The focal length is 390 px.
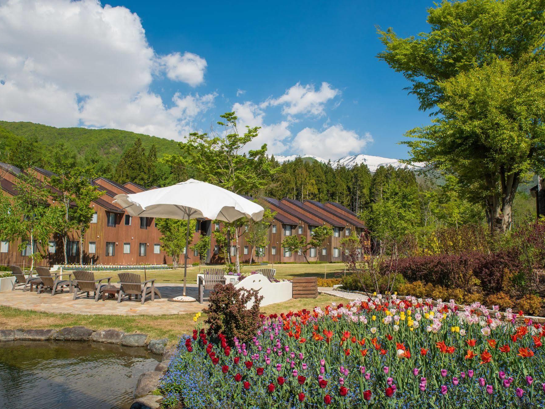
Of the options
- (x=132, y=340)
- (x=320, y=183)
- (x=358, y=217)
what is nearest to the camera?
(x=132, y=340)

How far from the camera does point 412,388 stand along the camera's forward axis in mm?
3080

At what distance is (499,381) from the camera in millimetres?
3208

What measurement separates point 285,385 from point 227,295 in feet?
4.95

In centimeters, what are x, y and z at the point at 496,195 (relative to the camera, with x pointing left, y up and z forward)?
(-975, 40, 1652)

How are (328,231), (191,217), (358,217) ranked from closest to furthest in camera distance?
(191,217), (328,231), (358,217)

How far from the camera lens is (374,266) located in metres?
9.69

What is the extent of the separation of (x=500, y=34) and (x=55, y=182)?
29585 mm

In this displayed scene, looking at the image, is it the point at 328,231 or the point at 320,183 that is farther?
the point at 320,183

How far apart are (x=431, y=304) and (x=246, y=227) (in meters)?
31.8

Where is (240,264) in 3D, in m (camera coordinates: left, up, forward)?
(2.83, -5.40, 34.71)

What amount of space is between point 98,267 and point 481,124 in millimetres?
26963

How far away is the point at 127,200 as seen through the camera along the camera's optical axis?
10.1 meters

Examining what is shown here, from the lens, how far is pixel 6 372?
5719 millimetres

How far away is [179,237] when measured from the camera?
35.5m

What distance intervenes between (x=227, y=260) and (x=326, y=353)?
1353 inches

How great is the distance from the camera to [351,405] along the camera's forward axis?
307 cm

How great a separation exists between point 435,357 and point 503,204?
48.1 ft

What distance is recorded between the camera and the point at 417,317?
418cm

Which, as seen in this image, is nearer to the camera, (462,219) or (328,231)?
(462,219)

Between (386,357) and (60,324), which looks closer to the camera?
(386,357)

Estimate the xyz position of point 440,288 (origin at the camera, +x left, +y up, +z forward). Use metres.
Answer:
(-4.52, -2.27, 10.28)

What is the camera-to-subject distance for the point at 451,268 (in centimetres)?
1043
